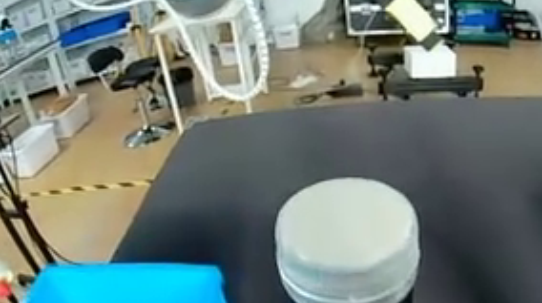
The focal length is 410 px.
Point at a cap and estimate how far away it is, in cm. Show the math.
Pixel: (346, 229)
Edge pixels: (277, 248), (418, 248)
Size in pixels = 418 - 277 = 141 px
Physical size ~ 3.7 cm
Depth = focal length * physical size / size in pixels = 410 * 3.7 / 141 = 10.8 cm
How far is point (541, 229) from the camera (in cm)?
37.3
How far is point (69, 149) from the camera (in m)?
2.536
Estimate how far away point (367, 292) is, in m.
0.099
